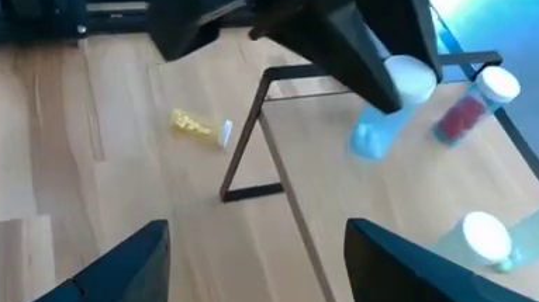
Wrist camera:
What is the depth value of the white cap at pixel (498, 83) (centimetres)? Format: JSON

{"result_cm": 29.8}

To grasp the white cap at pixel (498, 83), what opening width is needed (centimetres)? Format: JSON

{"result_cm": 2.6}

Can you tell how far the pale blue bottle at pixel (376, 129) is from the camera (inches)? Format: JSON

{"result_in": 11.8}

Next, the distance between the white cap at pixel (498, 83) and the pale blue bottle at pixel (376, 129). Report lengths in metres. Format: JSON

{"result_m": 0.086}

